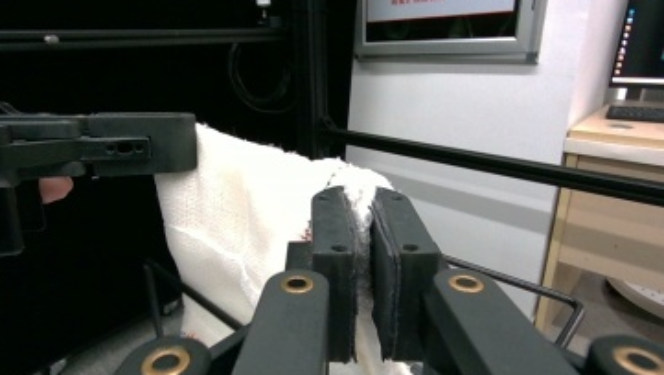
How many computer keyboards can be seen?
There is one keyboard, partly in view on the desk at the right.
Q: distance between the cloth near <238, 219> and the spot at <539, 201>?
123.6 centimeters
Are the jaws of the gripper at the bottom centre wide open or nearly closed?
They are nearly closed, pinching some material between them.
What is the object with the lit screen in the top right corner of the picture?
A computer monitor.
